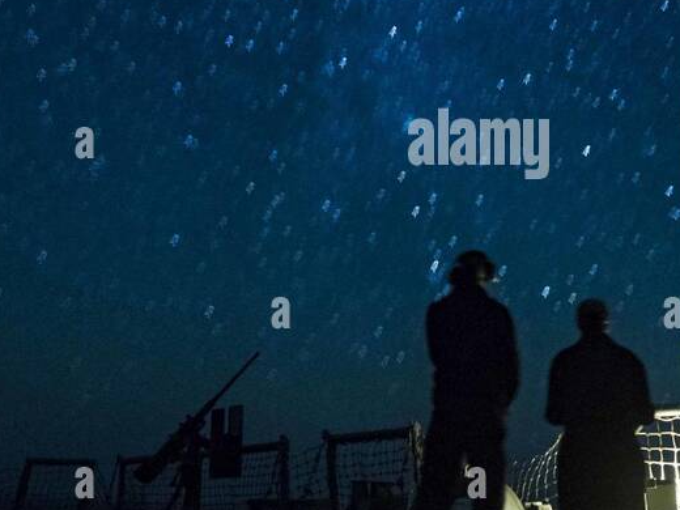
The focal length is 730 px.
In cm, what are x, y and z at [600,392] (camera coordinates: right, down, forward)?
(155, 81, 415)

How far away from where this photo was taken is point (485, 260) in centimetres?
456

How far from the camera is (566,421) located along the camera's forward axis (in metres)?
4.20

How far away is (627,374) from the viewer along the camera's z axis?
4.17 meters

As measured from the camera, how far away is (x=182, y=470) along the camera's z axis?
13.8m

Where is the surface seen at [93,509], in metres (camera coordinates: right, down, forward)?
(-4.11, 4.43, 14.35)

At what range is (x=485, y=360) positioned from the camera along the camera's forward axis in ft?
13.8

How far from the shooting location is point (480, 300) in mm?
4387

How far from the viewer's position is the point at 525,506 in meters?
7.53

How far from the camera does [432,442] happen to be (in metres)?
4.31

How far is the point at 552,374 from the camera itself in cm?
439
